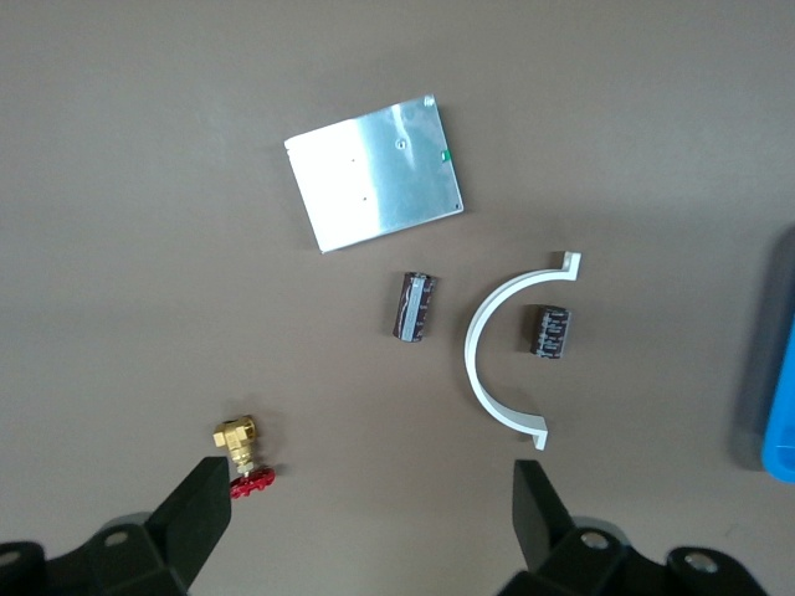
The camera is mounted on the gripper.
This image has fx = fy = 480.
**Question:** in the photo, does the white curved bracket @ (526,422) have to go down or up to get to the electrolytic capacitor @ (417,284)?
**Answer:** up

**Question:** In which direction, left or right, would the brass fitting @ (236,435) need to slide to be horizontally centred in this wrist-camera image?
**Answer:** right

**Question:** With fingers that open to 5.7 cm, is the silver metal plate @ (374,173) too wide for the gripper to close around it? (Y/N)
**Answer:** Y

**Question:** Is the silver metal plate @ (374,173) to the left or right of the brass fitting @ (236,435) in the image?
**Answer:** right

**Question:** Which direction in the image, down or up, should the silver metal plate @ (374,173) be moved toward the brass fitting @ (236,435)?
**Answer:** down

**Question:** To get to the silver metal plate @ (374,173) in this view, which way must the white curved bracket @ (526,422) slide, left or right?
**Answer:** left

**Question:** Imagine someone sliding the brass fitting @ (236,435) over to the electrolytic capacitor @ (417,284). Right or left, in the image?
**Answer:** right

